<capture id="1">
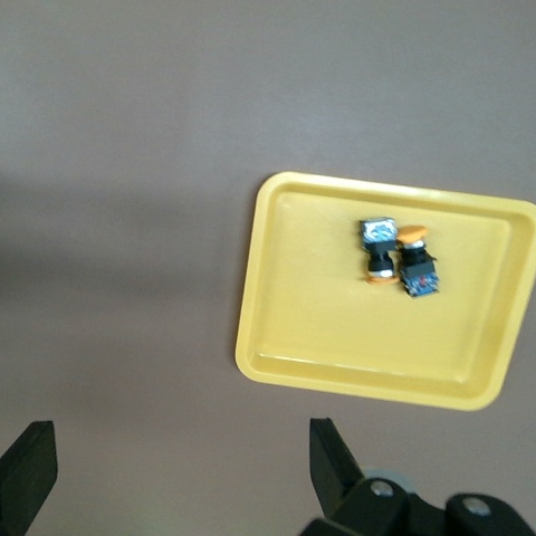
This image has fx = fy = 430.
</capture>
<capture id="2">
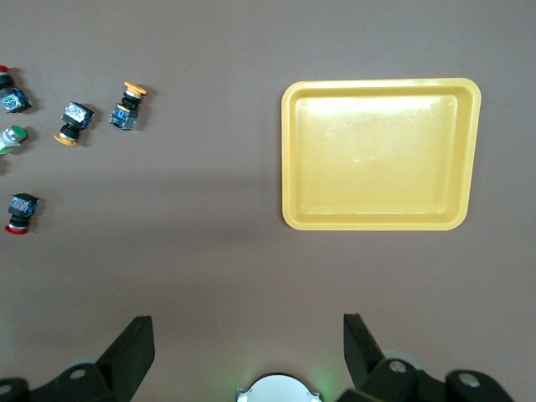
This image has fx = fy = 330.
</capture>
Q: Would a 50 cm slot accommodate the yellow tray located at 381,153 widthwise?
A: yes
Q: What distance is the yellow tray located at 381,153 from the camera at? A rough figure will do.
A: 59 cm
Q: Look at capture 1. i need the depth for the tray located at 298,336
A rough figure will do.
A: 56 cm
